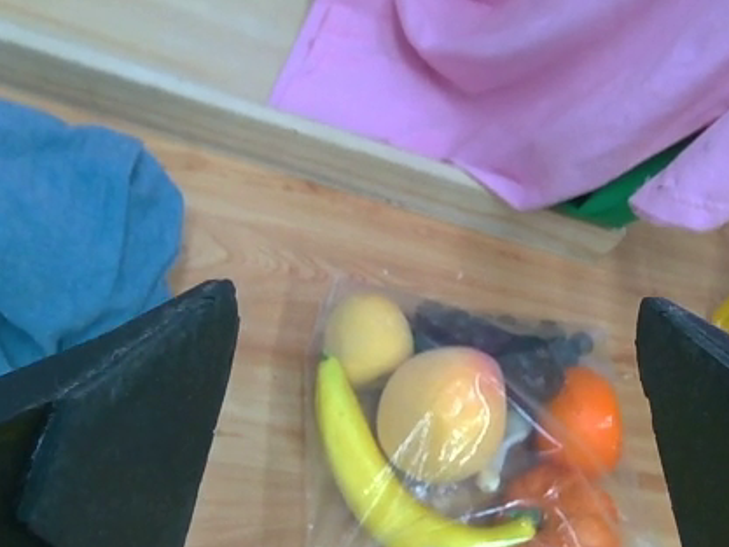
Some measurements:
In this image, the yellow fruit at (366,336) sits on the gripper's left.
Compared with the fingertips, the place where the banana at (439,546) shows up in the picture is lower.
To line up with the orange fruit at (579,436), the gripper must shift right.
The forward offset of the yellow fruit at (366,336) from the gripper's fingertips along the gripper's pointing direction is 14 centimetres.
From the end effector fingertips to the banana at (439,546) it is 30 centimetres.
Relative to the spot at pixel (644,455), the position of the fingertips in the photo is higher.
